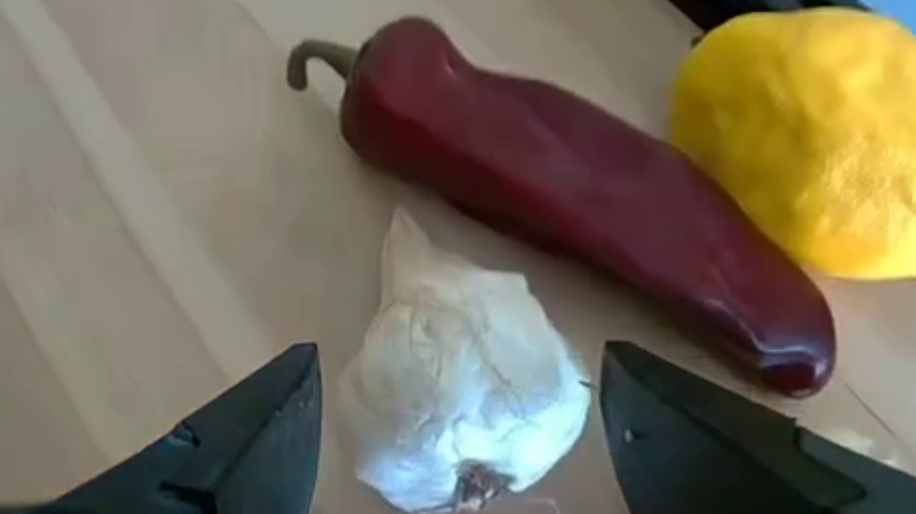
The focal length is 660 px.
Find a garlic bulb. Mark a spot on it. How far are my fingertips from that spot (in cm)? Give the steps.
Where the fingertips would meet: pixel (458, 375), depth ≈ 10.9 cm
Garlic bulb: pixel (463, 388), depth ≈ 10.9 cm
Forward = object depth − fingertip depth = 10.9 − 10.9 = 0.0 cm
Right of the fingertips ≈ 0.1 cm
Down from the fingertips ≈ 0.2 cm
Straight-line distance = √(forward² + right² + down²) = √(0.0² + 0.1² + 0.2²) = 0.2 cm
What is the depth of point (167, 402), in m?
0.151
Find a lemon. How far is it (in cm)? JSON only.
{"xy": [842, 143], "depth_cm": 12.4}
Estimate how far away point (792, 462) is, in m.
0.065
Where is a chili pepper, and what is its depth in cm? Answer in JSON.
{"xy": [579, 187], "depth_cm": 13.4}
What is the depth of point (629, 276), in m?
0.137
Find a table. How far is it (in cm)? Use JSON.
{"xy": [19, 225], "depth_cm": 16.7}
